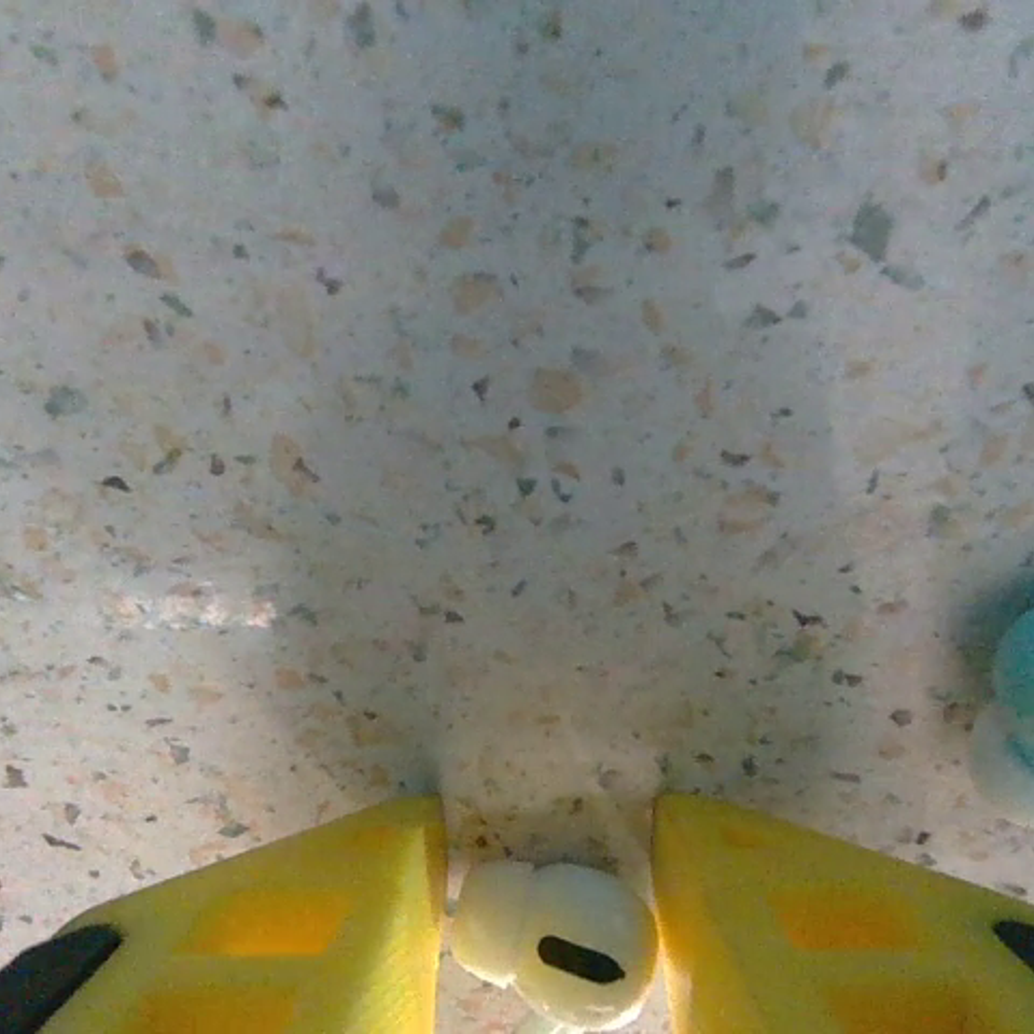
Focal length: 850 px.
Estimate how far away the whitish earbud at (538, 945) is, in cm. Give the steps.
Actual size ~ 2.1 cm
Edge pixels: (452, 942), (652, 950)
Apparent size = sqrt((652 - 452)**2 + (950 - 942)**2) = 200 px
Distance = focal length * actual size / apparent size = 850 * 2.1 / 200 = 8.9 cm
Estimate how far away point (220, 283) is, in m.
0.067
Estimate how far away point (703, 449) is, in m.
0.072
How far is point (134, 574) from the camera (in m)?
0.079
